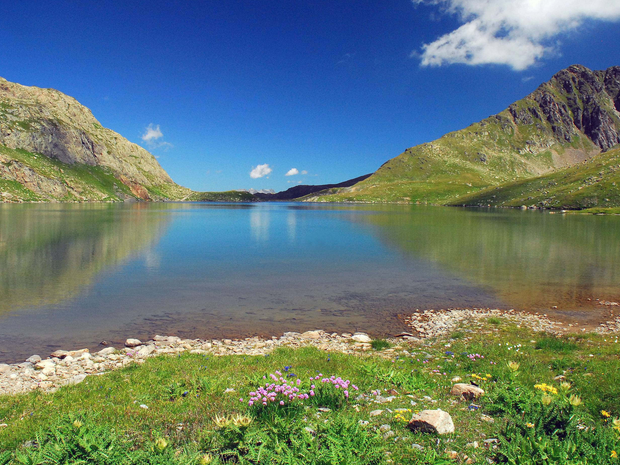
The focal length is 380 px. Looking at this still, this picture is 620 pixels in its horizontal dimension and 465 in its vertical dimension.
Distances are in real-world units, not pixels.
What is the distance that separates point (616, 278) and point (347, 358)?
32.2 metres

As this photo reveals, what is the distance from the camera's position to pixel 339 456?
7.23 meters

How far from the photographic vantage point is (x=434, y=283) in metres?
32.2

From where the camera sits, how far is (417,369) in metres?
13.6

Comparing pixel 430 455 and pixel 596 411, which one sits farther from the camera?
pixel 596 411

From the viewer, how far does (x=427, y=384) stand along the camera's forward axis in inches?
463

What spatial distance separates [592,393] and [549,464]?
544 cm

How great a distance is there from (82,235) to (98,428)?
61.1 meters

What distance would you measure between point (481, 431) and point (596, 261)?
143ft

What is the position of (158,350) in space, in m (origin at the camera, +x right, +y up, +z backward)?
(-6.52, -5.09, -16.67)

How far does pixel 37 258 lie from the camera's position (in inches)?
1570

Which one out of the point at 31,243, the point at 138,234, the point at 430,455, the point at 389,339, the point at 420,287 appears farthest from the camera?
the point at 138,234

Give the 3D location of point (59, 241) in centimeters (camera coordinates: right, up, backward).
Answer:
(-3386, -130, -5229)

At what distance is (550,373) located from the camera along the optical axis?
13.0m

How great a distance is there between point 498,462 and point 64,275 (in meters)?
35.6

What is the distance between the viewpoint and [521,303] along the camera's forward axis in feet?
86.3

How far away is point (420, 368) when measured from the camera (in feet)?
45.1

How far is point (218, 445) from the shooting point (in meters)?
8.06

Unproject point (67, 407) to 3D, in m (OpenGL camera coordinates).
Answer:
(-6.58, -4.78, -10.56)

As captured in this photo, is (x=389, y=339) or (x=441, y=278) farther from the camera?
(x=441, y=278)

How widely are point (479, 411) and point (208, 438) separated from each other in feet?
22.2

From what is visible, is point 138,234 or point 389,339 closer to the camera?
point 389,339

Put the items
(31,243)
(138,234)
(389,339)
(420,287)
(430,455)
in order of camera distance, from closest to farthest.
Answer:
(430,455), (389,339), (420,287), (31,243), (138,234)
